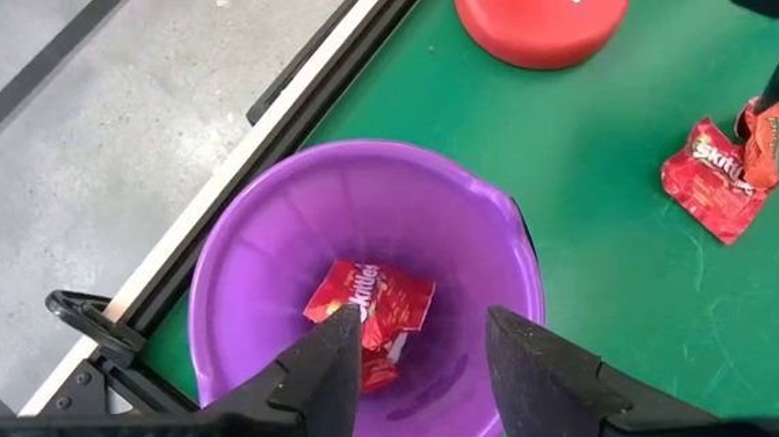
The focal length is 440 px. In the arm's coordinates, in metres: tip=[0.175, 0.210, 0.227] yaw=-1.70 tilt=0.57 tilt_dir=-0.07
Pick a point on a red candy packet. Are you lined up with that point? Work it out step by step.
Red candy packet: at (391, 296)
Spot straight below the gripper: (412, 339)
Error right in the image ≈ -0.015 m
Error up in the image ≈ 0.027 m
Image right, in the arm's axes = (cos(yaw), sin(yaw)) = (cos(-1.70), sin(-1.70)) = (-0.129, -0.992)
Image up, in the arm's axes = (-sin(yaw), cos(yaw)) = (0.992, -0.129)
Move = error right × image right + error up × image up = -0.015 × (-0.129, -0.992) + 0.027 × (0.992, -0.129) = (0.029, 0.011) m
Target = tip + move = (0.175, 0.210) + (0.029, 0.011) = (0.204, 0.221) m
Length of the move = √(0.029² + 0.011²) = 0.031 m
Lined up (within 0.02 m)? 0.031 ≥ 0.02, so no
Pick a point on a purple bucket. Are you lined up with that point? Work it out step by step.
Purple bucket: at (364, 201)
Spot straight below the gripper: (412, 339)
Error right in the image ≈ -0.028 m
Error up in the image ≈ 0.079 m
Image right, in the arm's axes = (cos(yaw), sin(yaw)) = (cos(-1.70), sin(-1.70)) = (-0.129, -0.992)
Image up, in the arm's axes = (-sin(yaw), cos(yaw)) = (0.992, -0.129)
Move = error right × image right + error up × image up = -0.028 × (-0.129, -0.992) + 0.079 × (0.992, -0.129) = (0.082, 0.018) m
Target = tip + move = (0.175, 0.210) + (0.082, 0.018) = (0.257, 0.228) m
Length of the move = √(0.082² + 0.018²) = 0.084 m
Lined up (within 0.02 m)? 0.084 ≥ 0.02, so no
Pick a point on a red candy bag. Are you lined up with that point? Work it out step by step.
Red candy bag: at (705, 183)
Spot straight below the gripper: (412, 339)
Error right in the image ≈ 0.235 m
Error up in the image ≈ 0.119 m
Image right, in the arm's axes = (cos(yaw), sin(yaw)) = (cos(-1.70), sin(-1.70)) = (-0.129, -0.992)
Image up, in the arm's axes = (-sin(yaw), cos(yaw)) = (0.992, -0.129)
Move = error right × image right + error up × image up = 0.235 × (-0.129, -0.992) + 0.119 × (0.992, -0.129) = (0.088, -0.248) m
Target = tip + move = (0.175, 0.210) + (0.088, -0.248) = (0.263, -0.038) m
Length of the move = √(0.088² + (-0.248)²) = 0.263 m
Lined up (within 0.02 m)? 0.263 ≥ 0.02, so no
